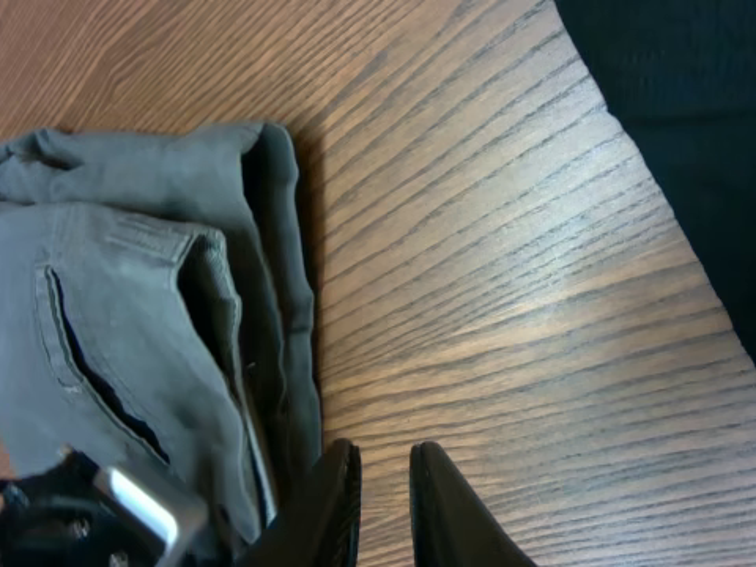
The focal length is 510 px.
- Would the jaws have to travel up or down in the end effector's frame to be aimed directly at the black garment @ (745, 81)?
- up
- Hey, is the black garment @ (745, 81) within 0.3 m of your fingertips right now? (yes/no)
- yes
